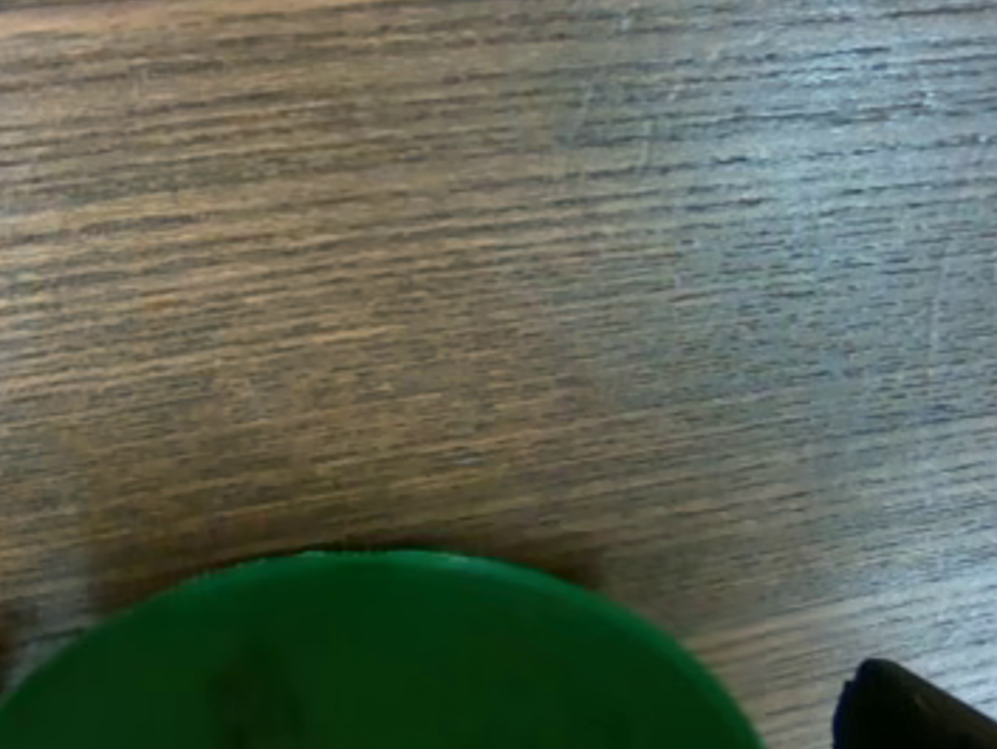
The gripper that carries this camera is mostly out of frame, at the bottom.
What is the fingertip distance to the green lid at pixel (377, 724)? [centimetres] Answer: 0.4 centimetres.
